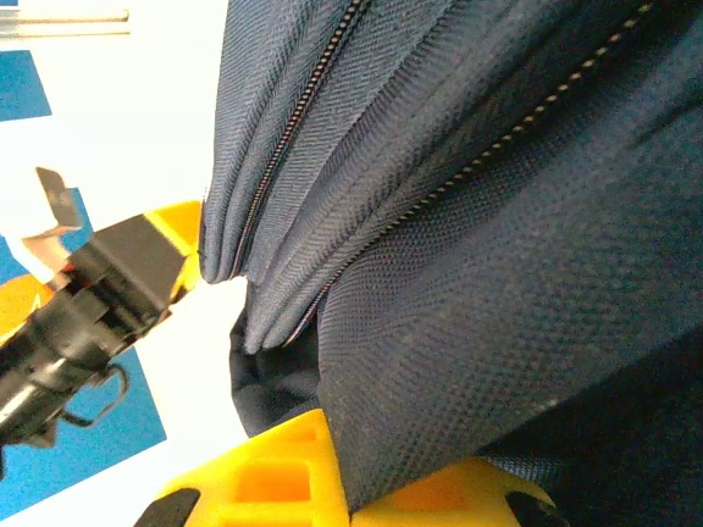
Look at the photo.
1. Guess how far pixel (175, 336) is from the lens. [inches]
30.1 inches.
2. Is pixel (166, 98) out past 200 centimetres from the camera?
No.
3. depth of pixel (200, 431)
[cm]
77.4 centimetres.
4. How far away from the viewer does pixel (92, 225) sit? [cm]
71.4 centimetres.
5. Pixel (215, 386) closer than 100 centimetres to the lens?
Yes.
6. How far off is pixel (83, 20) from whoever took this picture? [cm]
70.8 centimetres.
